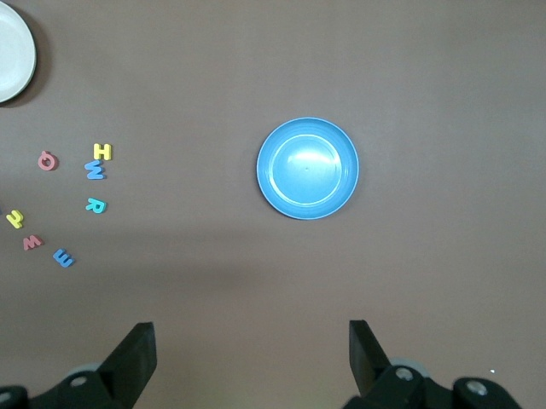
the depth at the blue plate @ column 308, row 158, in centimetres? 65.4 cm.
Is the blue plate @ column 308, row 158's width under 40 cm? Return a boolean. True
